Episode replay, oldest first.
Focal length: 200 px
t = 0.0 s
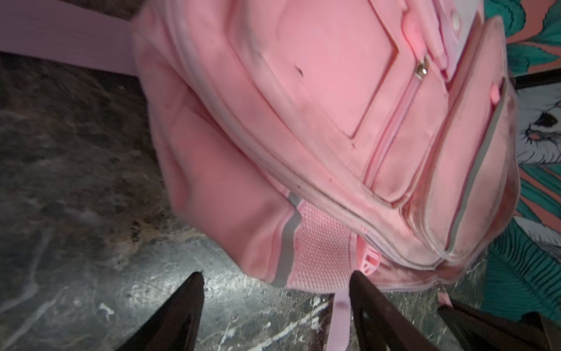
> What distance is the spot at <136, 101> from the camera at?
10.9 centimeters.
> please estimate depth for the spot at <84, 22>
9.6 centimeters or so.
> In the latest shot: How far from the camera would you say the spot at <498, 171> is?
22.9 centimeters or so.
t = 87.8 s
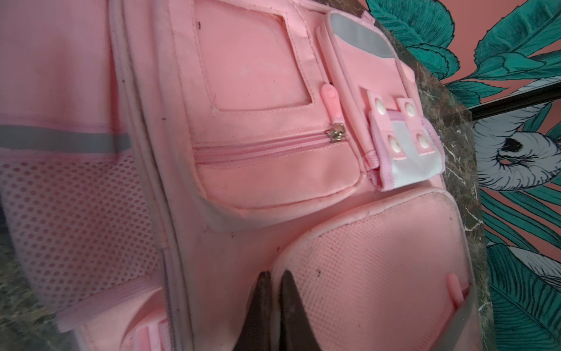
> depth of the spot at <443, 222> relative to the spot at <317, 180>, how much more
Just about 6.5 centimeters.
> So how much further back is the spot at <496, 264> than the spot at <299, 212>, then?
Something like 42.6 centimeters.
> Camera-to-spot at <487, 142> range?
I'd estimate 59.8 centimeters.
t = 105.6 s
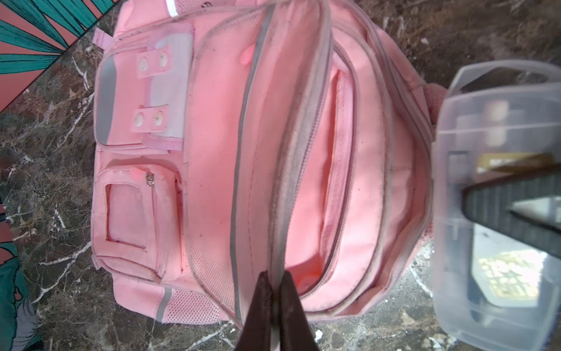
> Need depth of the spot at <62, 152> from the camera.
The spot at <62, 152> sits about 35.7 centimeters away.
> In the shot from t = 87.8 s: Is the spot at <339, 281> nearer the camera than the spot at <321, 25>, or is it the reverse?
That would be the spot at <339, 281>.
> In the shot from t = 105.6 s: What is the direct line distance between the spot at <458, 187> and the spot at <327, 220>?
Estimated: 8.3 centimeters.
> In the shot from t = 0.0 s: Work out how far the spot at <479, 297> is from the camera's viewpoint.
Looks like 51.7 centimeters.
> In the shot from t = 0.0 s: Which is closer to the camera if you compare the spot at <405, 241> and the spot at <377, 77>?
Going with the spot at <377, 77>.
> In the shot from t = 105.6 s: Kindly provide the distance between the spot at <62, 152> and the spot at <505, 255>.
About 56.6 centimeters apart.
